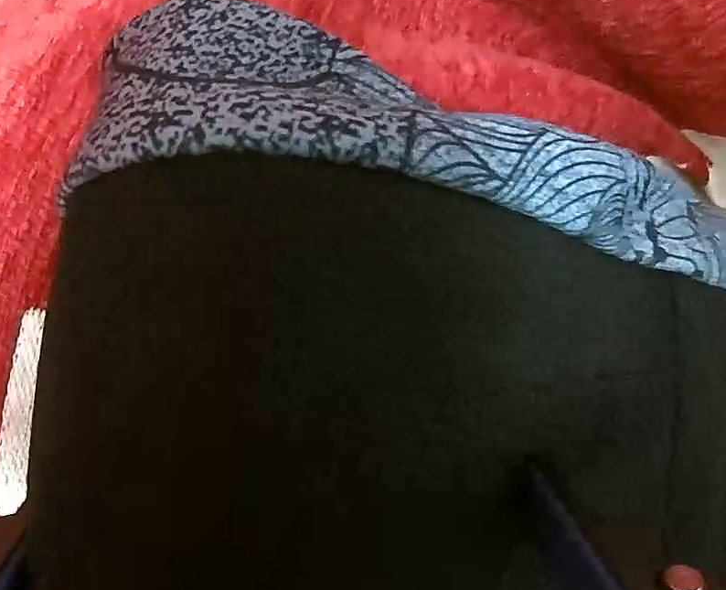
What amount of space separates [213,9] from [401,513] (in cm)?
8.6

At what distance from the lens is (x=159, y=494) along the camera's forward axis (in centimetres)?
6.7

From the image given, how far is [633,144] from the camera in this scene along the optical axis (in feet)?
0.765

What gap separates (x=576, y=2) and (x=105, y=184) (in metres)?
0.186

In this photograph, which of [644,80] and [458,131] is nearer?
[458,131]

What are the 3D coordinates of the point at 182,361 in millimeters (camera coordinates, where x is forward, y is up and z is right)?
(70, -9, -23)

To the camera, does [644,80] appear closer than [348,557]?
No

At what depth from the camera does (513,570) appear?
9.2 cm

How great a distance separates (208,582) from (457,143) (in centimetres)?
7.5

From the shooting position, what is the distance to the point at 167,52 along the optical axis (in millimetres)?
80

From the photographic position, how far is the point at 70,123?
130 mm

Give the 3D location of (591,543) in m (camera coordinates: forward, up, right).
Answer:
(0.080, -0.039, 0.038)

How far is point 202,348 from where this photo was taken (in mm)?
71

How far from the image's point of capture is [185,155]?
0.240 feet

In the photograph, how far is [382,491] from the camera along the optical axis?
0.267 ft

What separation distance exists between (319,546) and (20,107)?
5.16 inches

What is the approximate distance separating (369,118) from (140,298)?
0.042m

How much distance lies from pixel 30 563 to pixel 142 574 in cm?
2.2

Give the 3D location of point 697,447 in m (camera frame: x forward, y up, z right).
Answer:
(0.138, -0.043, 0.097)

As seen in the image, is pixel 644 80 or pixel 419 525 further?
pixel 644 80

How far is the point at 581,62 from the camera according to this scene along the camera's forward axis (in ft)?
0.716
